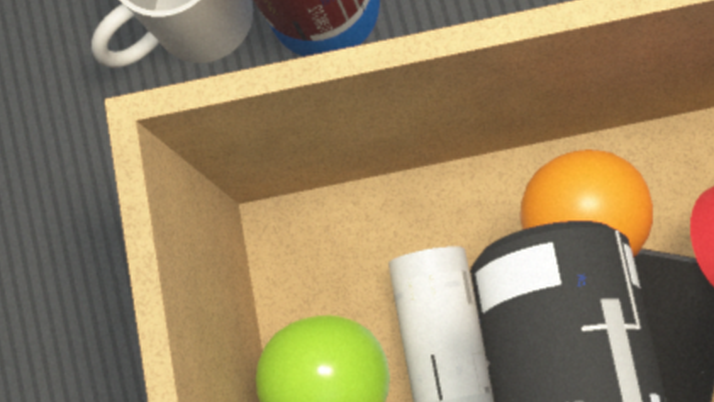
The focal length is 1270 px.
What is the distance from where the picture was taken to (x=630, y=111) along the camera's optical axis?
77.7cm

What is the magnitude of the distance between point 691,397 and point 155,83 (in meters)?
0.407

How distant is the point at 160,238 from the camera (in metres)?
0.626

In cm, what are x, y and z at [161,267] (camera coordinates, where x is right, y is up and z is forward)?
(-9.4, -3.2, 61.8)

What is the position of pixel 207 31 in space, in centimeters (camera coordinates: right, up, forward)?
(-9.4, 10.7, 81.2)

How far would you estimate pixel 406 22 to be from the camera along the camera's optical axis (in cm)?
84.8

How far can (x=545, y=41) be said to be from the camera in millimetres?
616

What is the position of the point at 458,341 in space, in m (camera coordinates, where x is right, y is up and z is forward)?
(0.060, -0.084, 0.754)

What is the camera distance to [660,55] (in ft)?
2.202

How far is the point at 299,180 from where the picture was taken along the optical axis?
80.3cm

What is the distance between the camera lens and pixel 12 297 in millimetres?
850

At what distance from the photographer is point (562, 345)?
56.4 cm

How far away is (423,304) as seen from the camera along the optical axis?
759 millimetres
